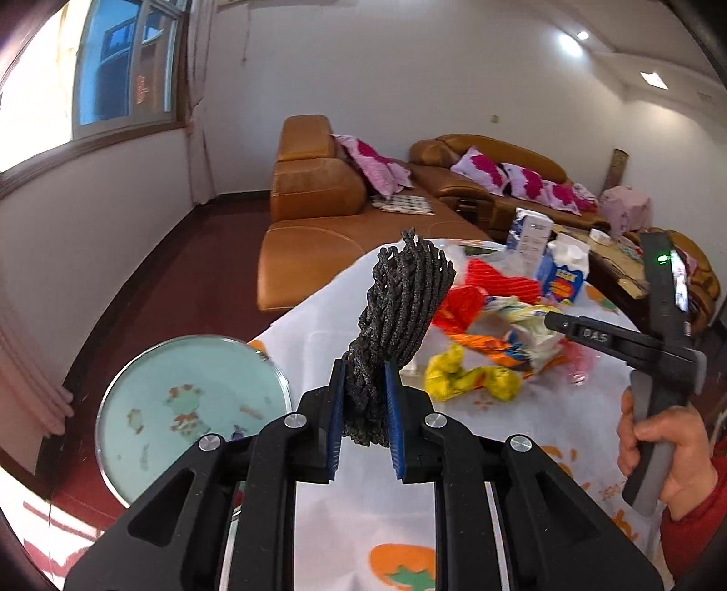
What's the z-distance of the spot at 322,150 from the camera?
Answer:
approximately 49.9 inches
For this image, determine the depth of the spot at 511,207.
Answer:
approximately 75.8 inches
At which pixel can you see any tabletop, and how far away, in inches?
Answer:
327,318, 12.6 inches
